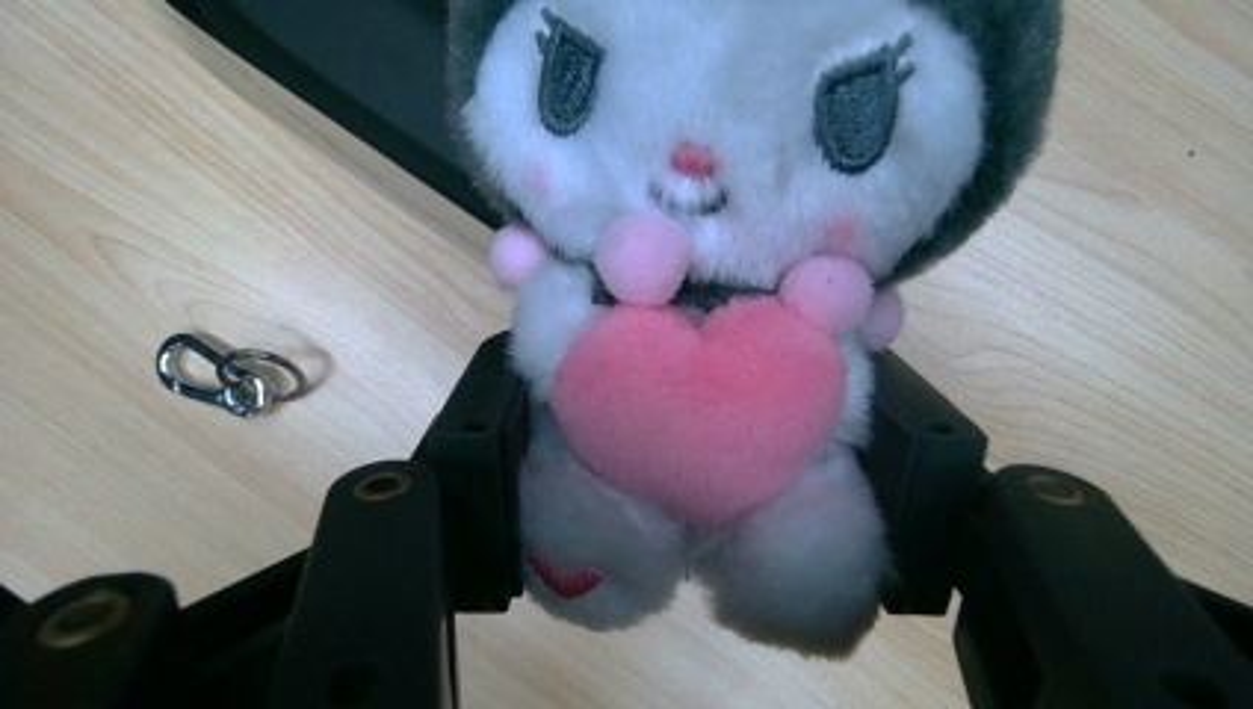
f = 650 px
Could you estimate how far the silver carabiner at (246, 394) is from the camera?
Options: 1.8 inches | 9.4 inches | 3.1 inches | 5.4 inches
9.4 inches
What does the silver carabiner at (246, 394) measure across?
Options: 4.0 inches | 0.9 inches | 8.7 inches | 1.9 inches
0.9 inches
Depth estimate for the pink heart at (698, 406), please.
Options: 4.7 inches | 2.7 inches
2.7 inches
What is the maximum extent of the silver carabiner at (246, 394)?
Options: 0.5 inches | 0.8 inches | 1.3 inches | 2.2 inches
2.2 inches
